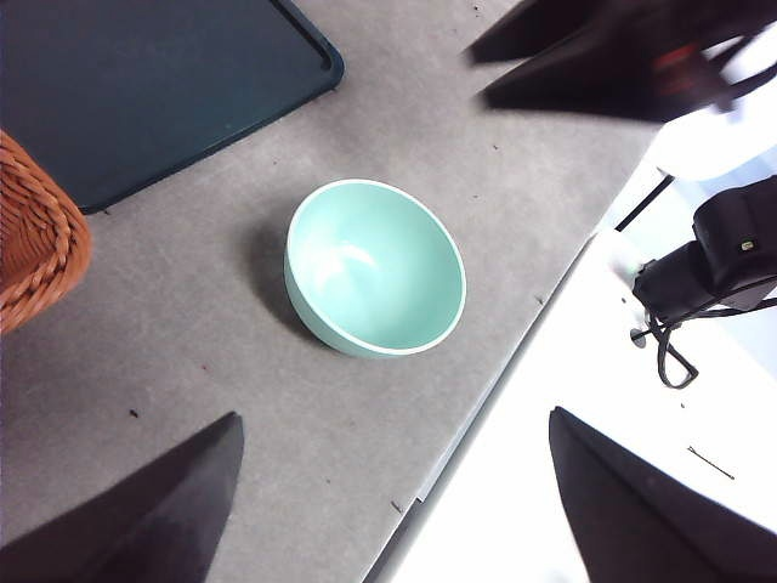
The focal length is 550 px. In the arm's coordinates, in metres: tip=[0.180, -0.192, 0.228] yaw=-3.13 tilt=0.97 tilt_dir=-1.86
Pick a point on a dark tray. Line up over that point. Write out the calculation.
Dark tray: pixel (123, 91)
Spot straight below the gripper: (239, 545)
Error right in the picture: about -0.118 m
Error up in the picture: about 0.265 m
Picture right, in the arm's axes = (cos(yaw), sin(yaw)) = (cos(-3.13), sin(-3.13)) = (-1.000, -0.012)
Picture up, in the arm's axes = (-sin(yaw), cos(yaw)) = (0.012, -1.000)
Move = error right * picture right + error up * picture up = -0.118 * (-1.000, -0.012) + 0.265 * (0.012, -1.000) = (0.121, -0.264) m
Target = tip + move = (0.180, -0.192) + (0.121, -0.264) = (0.301, -0.456) m
Distance to move = sqrt(0.121^2 + (-0.264)^2) = 0.290 m
Already lined up (within 0.02 m)? 0.290 >= 0.02, so no
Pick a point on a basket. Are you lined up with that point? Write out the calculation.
Basket: pixel (44, 231)
Spot straight below the gripper: (239, 545)
Error right in the picture: about -0.119 m
Error up in the picture: about 0.120 m
Picture right, in the arm's axes = (cos(yaw), sin(yaw)) = (cos(-3.13), sin(-3.13)) = (-1.000, -0.012)
Picture up, in the arm's axes = (-sin(yaw), cos(yaw)) = (0.012, -1.000)
Move = error right * picture right + error up * picture up = -0.119 * (-1.000, -0.012) + 0.120 * (0.012, -1.000) = (0.120, -0.119) m
Target = tip + move = (0.180, -0.192) + (0.120, -0.119) = (0.300, -0.311) m
Distance to move = sqrt(0.120^2 + (-0.119)^2) = 0.169 m
Lined up (within 0.02 m)? 0.169 >= 0.02, so no
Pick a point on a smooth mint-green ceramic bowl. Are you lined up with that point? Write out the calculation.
Smooth mint-green ceramic bowl: pixel (376, 284)
Spot straight below the gripper: (239, 545)
Error right in the picture: about 0.070 m
Error up in the picture: about 0.172 m
Picture right, in the arm's axes = (cos(yaw), sin(yaw)) = (cos(-3.13), sin(-3.13)) = (-1.000, -0.012)
Picture up, in the arm's axes = (-sin(yaw), cos(yaw)) = (0.012, -1.000)
Move = error right * picture right + error up * picture up = 0.070 * (-1.000, -0.012) + 0.172 * (0.012, -1.000) = (-0.068, -0.173) m
Target = tip + move = (0.180, -0.192) + (-0.068, -0.173) = (0.112, -0.365) m
Distance to move = sqrt((-0.068)^2 + (-0.173)^2) = 0.186 m
Lined up (within 0.02 m)? 0.186 >= 0.02, so no
